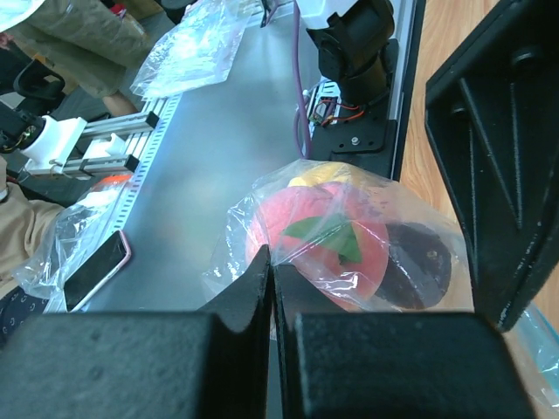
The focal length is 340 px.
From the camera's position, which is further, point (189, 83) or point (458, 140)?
point (189, 83)

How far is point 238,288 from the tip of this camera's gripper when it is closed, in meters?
0.055

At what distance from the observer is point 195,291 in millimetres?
477

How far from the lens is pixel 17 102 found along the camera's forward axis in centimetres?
273.5

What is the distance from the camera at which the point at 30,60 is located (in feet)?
8.388

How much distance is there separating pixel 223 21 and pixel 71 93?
129.55 inches

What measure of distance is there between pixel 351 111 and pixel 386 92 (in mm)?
52

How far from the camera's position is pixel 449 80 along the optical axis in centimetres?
11.0

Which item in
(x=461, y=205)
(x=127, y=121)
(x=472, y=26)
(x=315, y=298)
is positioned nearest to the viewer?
(x=315, y=298)

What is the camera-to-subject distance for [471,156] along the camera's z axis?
0.393 feet

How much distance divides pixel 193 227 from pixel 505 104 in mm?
488

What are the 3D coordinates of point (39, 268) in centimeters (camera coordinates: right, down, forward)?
(-45.3, 11.6, 64.1)

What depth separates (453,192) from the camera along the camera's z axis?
12.2 centimetres

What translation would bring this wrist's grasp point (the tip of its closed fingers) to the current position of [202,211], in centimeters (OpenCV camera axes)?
(-11.7, -1.4, 39.7)

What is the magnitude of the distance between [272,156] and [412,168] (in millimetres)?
209

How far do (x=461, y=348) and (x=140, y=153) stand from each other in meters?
0.766

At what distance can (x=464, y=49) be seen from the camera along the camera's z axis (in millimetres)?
103

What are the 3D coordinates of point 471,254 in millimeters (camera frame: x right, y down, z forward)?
(69, 16, 118)

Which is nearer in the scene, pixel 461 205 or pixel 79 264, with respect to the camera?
pixel 461 205

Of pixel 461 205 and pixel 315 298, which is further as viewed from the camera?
pixel 461 205

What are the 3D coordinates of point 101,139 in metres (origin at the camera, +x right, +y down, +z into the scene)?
(-0.429, -0.170, 0.829)

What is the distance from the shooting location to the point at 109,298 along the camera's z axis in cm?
56.0

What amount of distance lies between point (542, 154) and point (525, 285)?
0.037 m

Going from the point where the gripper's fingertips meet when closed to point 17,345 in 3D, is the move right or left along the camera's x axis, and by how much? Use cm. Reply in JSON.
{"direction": "left", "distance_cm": 2.4}

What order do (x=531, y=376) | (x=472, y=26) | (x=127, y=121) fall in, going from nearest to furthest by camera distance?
(x=531, y=376), (x=472, y=26), (x=127, y=121)

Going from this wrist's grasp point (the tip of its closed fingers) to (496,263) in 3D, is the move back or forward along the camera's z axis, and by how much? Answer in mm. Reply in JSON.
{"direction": "back", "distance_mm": 45}

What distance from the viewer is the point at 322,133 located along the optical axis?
49.1 cm
